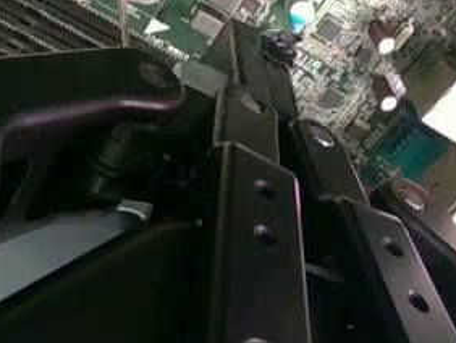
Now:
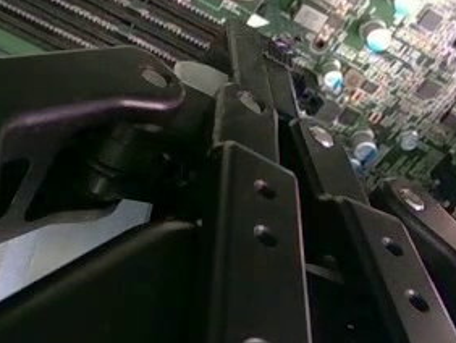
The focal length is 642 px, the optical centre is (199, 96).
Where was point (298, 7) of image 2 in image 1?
[195, 13]
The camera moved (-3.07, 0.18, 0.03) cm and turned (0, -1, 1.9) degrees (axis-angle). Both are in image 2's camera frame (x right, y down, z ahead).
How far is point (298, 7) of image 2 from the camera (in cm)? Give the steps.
Same point in image 1: (195, 13)
Lens distortion: small
Corrected for the turn = (195, 13) rotated by (0, 1, -1.9) degrees = (203, 13)
Shift in x = 203 - 298 = -95 px
Pixels from centre = 203 - 199 = 4 px
Depth = (focal length * move right - pixels from centre * move ahead) / shift = (642 * (-3.07) - 4 * 0.03) / (-95) = (-1970.94 - 0.12) / (-95) = -1971.06 / (-95) = 20.7 cm
